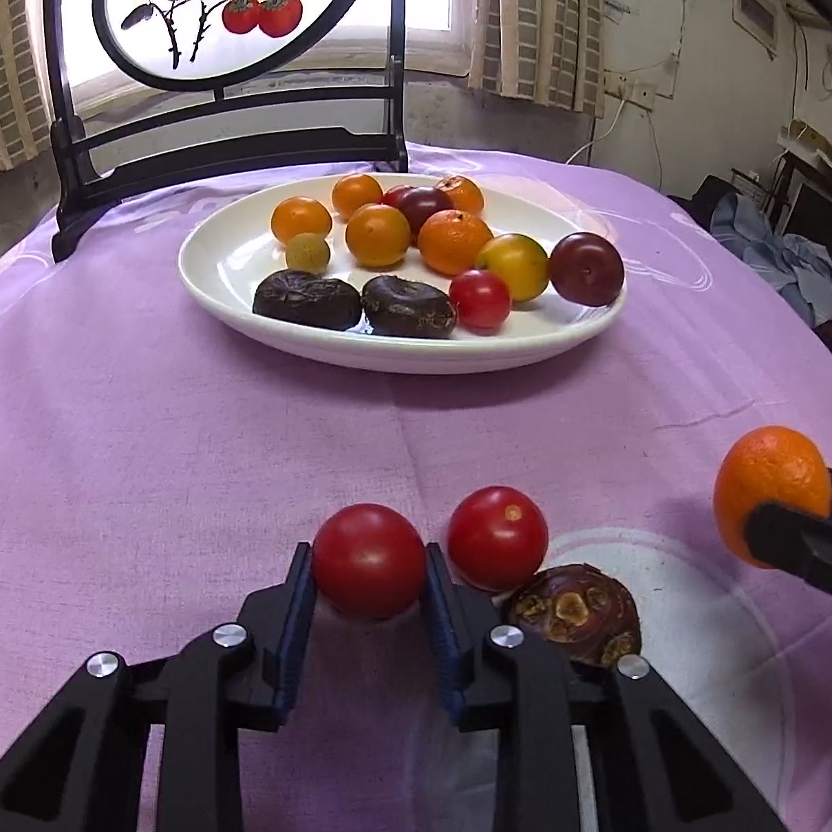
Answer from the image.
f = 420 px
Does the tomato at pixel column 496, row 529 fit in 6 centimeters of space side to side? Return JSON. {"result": true}
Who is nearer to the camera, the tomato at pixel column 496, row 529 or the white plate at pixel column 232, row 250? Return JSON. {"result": "tomato"}
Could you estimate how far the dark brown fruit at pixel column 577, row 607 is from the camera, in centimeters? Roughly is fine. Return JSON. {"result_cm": 10}
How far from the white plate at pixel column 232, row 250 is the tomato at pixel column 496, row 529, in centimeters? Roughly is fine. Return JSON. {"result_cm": 23}
